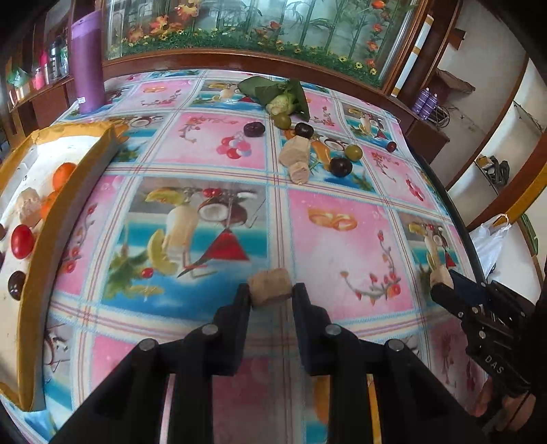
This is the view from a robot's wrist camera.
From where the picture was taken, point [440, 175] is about 115 centimeters away.
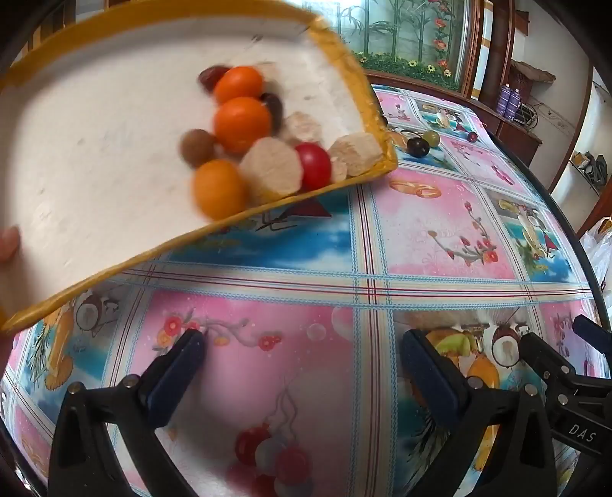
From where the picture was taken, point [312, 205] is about 17 centimeters away.
